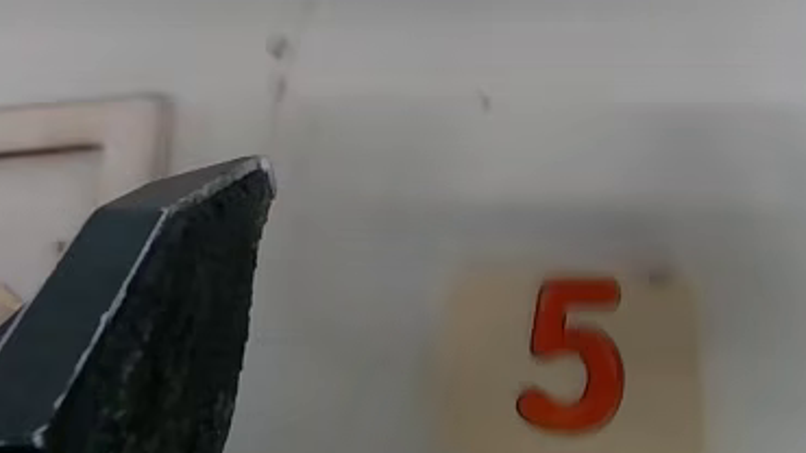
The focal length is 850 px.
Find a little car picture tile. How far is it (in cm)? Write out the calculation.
Pixel: (565, 366)
Edge pixels: (438, 372), (698, 372)
Apparent size = 698 - 438 = 260 px
True size ~ 3.7 cm
Depth = focal length * true size / apparent size = 850 * 3.7 / 260 = 12.1 cm
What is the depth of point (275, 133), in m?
0.14
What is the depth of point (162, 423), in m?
0.07
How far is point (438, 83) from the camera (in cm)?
14.6
